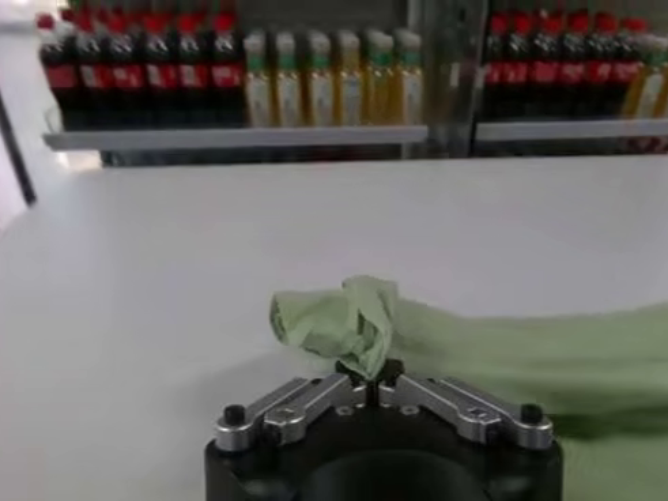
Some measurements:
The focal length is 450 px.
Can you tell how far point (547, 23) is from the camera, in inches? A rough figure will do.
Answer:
42 in
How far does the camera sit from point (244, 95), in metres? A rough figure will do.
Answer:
1.04 m
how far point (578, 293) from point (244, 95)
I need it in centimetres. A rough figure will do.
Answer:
88 cm
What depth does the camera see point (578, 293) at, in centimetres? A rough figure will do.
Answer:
37 cm
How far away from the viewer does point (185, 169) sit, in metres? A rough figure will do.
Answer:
0.61 m
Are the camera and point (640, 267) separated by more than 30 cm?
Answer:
yes
